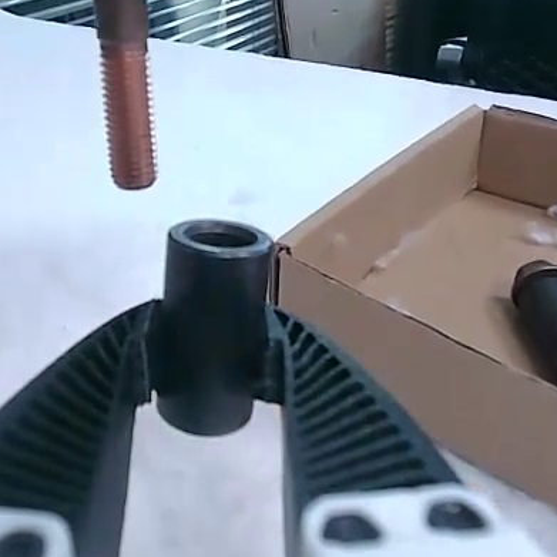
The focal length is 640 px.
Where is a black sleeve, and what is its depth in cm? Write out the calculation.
Pixel: (215, 319)
Opposite edges: (200, 435), (216, 219)
Apparent size = √((216 − 200)² + (435 − 219)²) = 217 px
Physical size ≈ 4.2 cm
Depth = focal length × physical size ÷ apparent size = 640 × 4.2 ÷ 217 = 12.4 cm
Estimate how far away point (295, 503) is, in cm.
8.3
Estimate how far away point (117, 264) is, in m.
0.282
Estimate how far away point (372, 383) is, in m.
0.104
